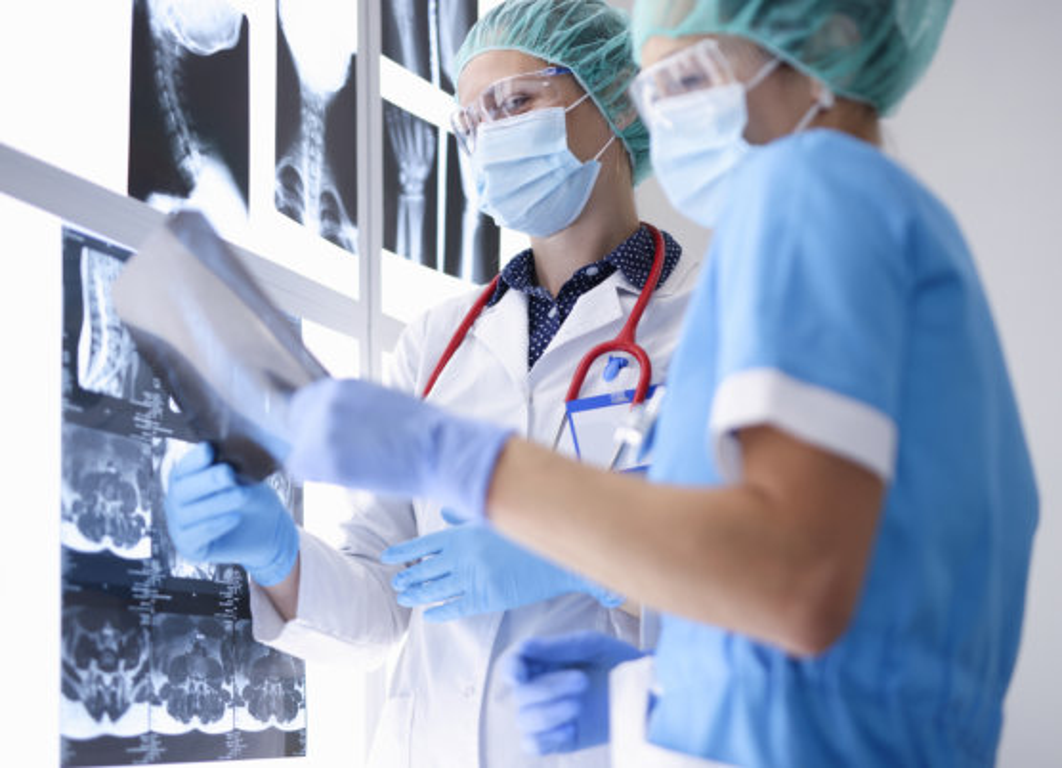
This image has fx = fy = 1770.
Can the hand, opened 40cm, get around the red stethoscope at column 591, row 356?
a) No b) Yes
b
